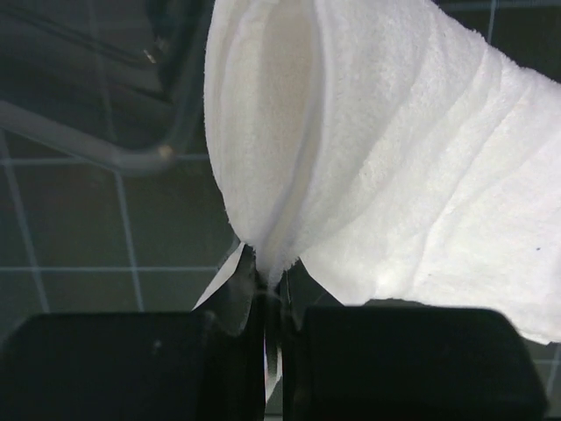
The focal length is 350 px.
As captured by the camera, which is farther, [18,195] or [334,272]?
[18,195]

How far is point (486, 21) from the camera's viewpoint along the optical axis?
25.7cm

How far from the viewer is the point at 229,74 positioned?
16.9 cm

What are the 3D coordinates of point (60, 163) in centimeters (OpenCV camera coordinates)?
(-19.9, -4.4, 30.7)

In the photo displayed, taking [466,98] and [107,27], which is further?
[107,27]

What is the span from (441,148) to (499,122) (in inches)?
1.83

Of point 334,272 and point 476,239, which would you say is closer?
point 334,272

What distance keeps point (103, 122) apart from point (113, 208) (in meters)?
0.08

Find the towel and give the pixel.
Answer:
(377,149)

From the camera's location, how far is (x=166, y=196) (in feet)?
1.02

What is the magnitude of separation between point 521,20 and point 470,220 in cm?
15.4

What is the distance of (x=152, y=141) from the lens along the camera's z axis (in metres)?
0.30

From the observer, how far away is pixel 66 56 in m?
0.28

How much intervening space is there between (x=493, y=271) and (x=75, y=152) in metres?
0.38

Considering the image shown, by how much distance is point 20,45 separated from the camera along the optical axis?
0.28 metres

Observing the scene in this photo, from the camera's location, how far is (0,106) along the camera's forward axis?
0.969ft

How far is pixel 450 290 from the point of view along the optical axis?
0.978 ft

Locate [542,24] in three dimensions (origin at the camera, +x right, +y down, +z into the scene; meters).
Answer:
(0.196, -0.141, 0.256)
